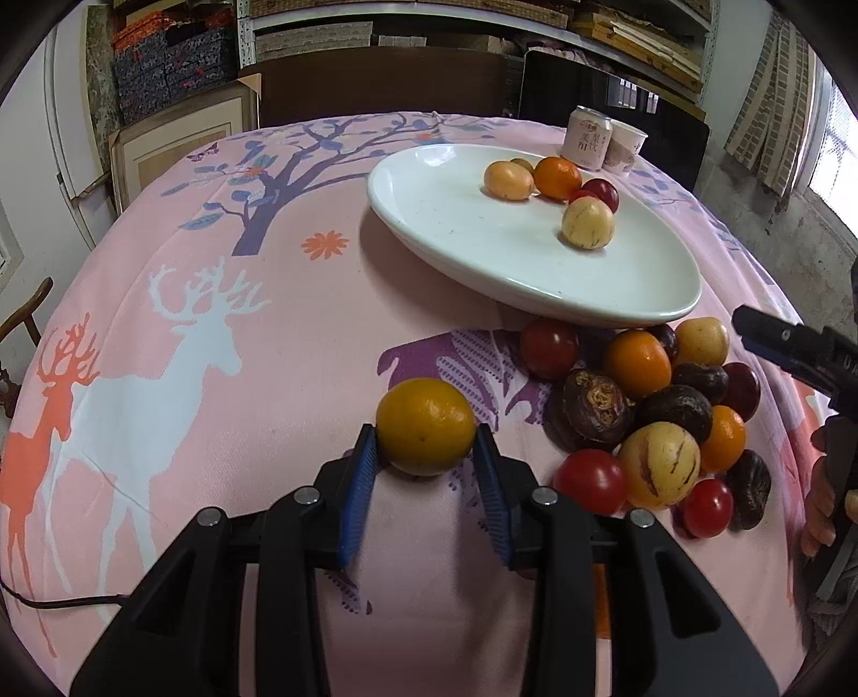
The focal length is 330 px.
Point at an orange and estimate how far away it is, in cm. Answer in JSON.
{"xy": [425, 427], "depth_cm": 10.5}
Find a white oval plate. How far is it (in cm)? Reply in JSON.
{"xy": [456, 225], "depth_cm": 21.8}
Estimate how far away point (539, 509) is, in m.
0.07
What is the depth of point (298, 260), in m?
0.20
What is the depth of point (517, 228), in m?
0.23
